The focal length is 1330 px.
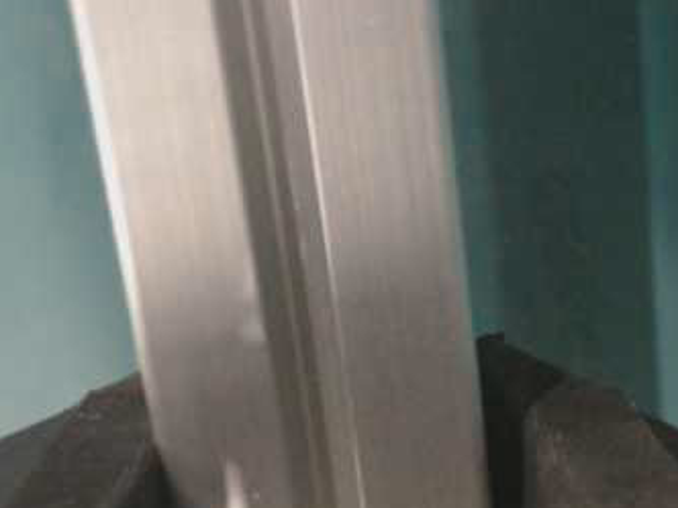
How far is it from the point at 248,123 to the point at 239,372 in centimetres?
2.1

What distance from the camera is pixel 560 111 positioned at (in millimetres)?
180

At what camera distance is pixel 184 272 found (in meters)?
0.112

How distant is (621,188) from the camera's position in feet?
0.601

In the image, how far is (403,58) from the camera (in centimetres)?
10.9

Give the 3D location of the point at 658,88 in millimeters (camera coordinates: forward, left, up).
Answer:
(180, -42, 22)

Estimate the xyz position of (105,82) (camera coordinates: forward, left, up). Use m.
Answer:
(0.109, 0.019, 0.014)

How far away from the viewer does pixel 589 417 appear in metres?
0.117

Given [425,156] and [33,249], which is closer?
[425,156]

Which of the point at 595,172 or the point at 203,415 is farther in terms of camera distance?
the point at 595,172

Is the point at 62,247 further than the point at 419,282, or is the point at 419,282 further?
the point at 62,247

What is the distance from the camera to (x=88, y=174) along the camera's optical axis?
0.181m

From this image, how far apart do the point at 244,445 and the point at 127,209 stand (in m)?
0.023

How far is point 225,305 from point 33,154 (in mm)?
78

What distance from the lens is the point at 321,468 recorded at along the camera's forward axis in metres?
0.119

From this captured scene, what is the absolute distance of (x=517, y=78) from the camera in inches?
7.06

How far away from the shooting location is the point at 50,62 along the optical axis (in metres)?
0.177

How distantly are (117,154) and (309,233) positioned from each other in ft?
0.057

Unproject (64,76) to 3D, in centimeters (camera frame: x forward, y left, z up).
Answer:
(17.8, 3.7, 2.4)

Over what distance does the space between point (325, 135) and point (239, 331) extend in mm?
18
